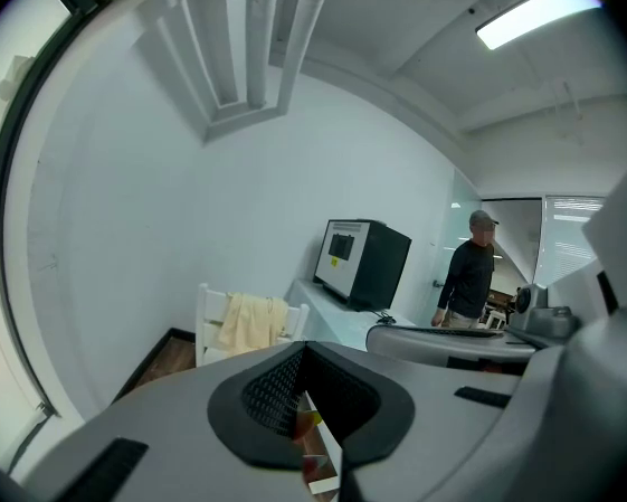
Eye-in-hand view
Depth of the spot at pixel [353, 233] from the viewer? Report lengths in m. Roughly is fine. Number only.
0.91
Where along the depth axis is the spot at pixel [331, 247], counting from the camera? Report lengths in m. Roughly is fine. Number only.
1.06
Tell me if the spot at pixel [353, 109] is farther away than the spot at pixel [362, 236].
yes
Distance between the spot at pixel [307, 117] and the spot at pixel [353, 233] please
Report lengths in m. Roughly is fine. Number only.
1.05
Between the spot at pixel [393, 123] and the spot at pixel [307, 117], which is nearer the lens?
spot at pixel [307, 117]
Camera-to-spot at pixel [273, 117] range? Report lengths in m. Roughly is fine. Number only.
1.10
